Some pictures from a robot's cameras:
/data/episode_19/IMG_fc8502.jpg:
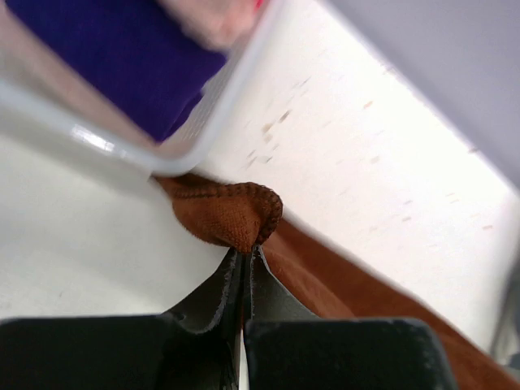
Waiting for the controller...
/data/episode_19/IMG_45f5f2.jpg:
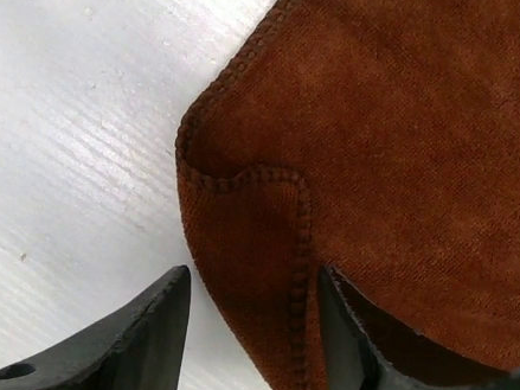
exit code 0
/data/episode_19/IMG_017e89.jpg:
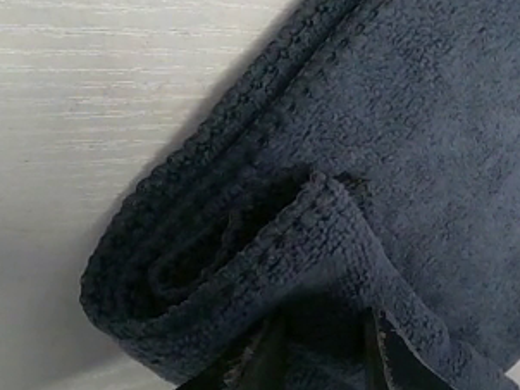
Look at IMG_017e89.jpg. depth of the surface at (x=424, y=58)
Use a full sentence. The surface at (x=424, y=58) has a depth from the camera of 14.5 cm.
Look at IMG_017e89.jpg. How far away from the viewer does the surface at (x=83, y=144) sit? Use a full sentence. The camera sees the surface at (x=83, y=144) at a depth of 12.7 cm.
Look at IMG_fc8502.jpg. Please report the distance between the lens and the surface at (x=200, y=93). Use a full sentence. Relative to the camera, the surface at (x=200, y=93) sits at a depth of 26.9 cm.
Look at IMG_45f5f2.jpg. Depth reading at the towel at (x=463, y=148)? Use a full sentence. Relative to the camera, the towel at (x=463, y=148) sits at a depth of 15.2 cm.
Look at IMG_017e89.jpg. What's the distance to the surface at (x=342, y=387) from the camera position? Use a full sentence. Looking through the camera, the surface at (x=342, y=387) is about 15.9 cm away.
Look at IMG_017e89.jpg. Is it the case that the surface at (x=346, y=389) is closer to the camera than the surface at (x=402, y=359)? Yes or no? No
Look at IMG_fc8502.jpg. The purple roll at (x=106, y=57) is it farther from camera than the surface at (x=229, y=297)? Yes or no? Yes
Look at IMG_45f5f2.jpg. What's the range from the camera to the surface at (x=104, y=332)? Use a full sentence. The surface at (x=104, y=332) is at a depth of 9.5 cm.
